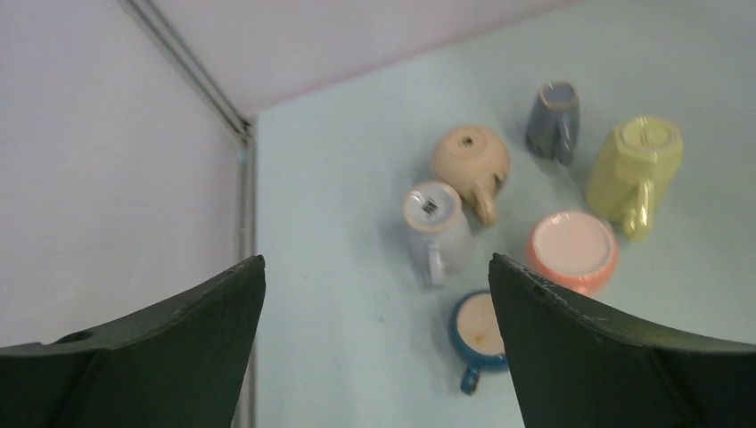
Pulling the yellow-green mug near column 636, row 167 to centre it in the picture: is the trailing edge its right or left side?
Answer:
right
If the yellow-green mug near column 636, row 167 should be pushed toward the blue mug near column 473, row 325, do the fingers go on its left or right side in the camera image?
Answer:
right
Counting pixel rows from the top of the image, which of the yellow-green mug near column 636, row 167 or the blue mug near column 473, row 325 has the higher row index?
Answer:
the blue mug
